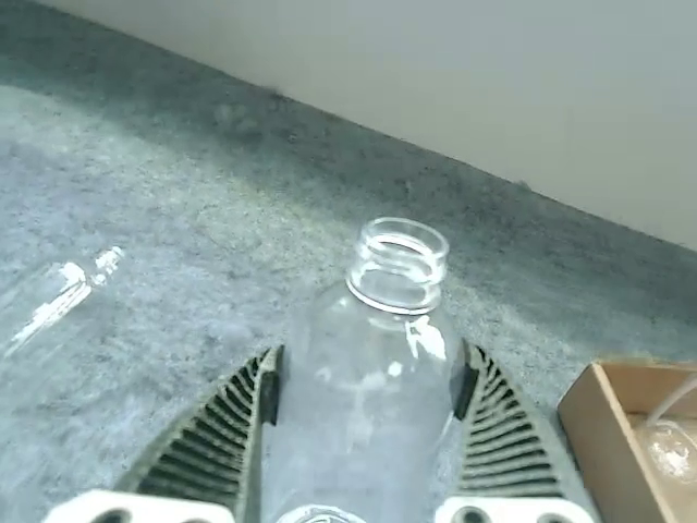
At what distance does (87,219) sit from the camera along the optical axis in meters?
0.299

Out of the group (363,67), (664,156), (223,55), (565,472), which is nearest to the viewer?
(565,472)

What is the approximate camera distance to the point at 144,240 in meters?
0.296

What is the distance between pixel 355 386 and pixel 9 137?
35.6cm

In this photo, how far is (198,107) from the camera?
421 mm

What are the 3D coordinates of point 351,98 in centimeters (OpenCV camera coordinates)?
(-0.9, -14.9, 44.9)

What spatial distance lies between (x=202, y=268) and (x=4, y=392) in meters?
0.111

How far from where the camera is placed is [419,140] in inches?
17.63

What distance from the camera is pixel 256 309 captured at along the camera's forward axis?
0.901ft

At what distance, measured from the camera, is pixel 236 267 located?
0.968 ft

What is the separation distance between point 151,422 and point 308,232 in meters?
0.156

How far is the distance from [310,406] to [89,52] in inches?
18.63

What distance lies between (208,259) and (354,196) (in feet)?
0.412

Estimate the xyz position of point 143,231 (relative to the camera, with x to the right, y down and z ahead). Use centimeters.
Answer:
(-13.4, -1.9, 30.2)

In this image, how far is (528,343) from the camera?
297 mm

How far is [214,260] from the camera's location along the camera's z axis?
0.969 feet

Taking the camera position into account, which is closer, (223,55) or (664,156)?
(664,156)

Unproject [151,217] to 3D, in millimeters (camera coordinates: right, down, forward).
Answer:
(-133, -28, 312)

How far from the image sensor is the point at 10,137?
1.124 feet

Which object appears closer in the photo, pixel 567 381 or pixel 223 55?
pixel 567 381

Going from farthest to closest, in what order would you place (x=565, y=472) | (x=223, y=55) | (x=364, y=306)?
1. (x=223, y=55)
2. (x=364, y=306)
3. (x=565, y=472)

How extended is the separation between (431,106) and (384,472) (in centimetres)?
36.2
